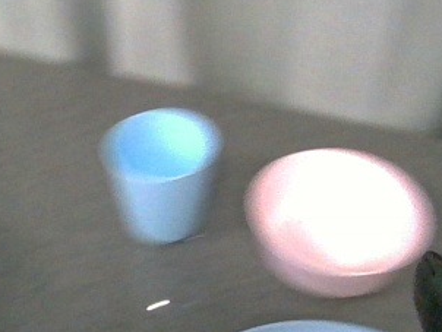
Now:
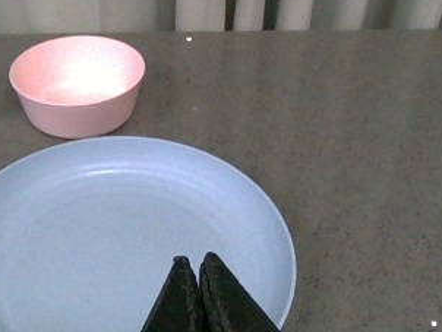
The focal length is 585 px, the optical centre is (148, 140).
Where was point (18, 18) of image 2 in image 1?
[271, 85]
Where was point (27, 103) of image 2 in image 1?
[265, 239]
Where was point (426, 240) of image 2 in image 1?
out of view
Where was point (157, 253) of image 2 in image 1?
out of view
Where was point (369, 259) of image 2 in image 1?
out of view
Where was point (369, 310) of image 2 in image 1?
out of view
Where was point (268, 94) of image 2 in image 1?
out of view
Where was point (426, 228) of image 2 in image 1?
out of view
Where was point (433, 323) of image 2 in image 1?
out of view
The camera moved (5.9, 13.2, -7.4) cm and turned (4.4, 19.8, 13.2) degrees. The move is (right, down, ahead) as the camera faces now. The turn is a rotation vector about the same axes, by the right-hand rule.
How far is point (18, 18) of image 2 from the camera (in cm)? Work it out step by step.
Same point in image 1: (271, 85)
Lens distortion: small
Corrected for the turn = (271, 85) rotated by (-4.4, -19.8, -13.2) degrees = (58, 127)
Disparity in y = 127 - 18 = 109 px
Pixels from centre = 127 - 140 = -13 px
Depth = (focal length * move down - pixels from centre * move ahead) / disparity = (585 * 13.2 - (-13) * (-7.4)) / 109 = (7722 - 96.2) / 109 = 7625.8 / 109 = 70.0 cm
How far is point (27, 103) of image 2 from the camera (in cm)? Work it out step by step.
Same point in image 1: (265, 239)
Lens distortion: small
Corrected for the turn = (265, 239) rotated by (-4.4, -19.8, -13.2) degrees = (87, 278)
Disparity in y = 278 - 103 = 175 px
Pixels from centre = 278 - 140 = 138 px
Depth = (focal length * move down - pixels from centre * move ahead) / disparity = (585 * 13.2 - 138 * (-7.4)) / 175 = (7722 - (-1021.2)) / 175 = 8743.2 / 175 = 50.0 cm
